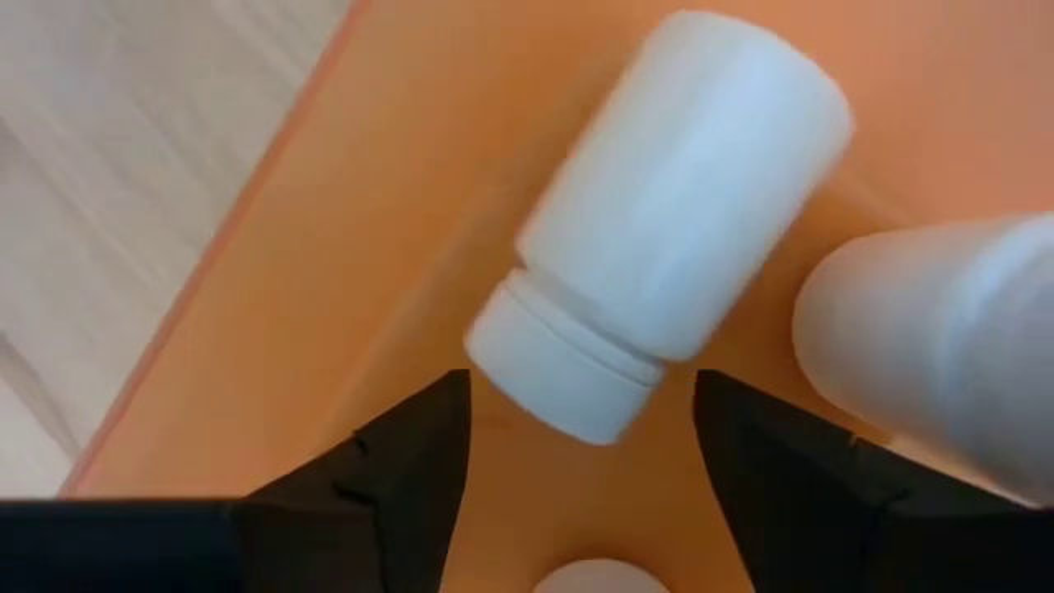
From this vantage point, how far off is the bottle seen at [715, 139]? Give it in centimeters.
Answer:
8.7 cm
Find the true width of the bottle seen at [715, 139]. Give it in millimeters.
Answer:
40 mm
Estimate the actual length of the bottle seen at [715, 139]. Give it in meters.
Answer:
0.075 m
